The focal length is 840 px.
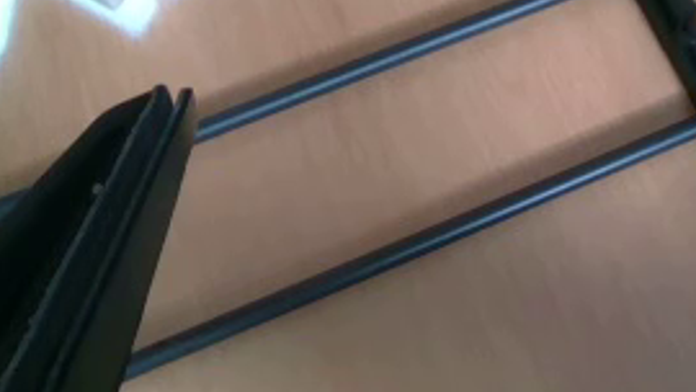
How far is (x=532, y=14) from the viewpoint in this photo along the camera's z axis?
0.762 metres

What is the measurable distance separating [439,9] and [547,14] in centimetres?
10.0

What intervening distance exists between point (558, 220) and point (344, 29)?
258 millimetres

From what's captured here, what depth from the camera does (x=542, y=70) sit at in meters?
0.748

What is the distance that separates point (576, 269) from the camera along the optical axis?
2.303ft

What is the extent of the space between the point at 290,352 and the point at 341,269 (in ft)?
0.255

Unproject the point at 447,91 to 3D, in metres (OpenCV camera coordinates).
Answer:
(0.089, -0.094, 0.750)

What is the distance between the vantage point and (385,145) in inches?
29.19

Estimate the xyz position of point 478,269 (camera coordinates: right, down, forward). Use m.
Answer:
(0.110, 0.060, 0.709)

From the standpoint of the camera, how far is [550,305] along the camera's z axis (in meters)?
0.696

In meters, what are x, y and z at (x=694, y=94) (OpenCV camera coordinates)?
(0.307, -0.091, 0.723)

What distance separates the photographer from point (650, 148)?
0.706 metres

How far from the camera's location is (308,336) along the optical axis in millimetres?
707

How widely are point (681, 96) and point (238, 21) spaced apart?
16.00 inches

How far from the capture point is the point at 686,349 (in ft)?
2.227

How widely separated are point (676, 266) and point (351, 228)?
0.276m

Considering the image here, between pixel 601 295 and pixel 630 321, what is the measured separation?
3.1 centimetres

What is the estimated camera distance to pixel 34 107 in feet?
2.536
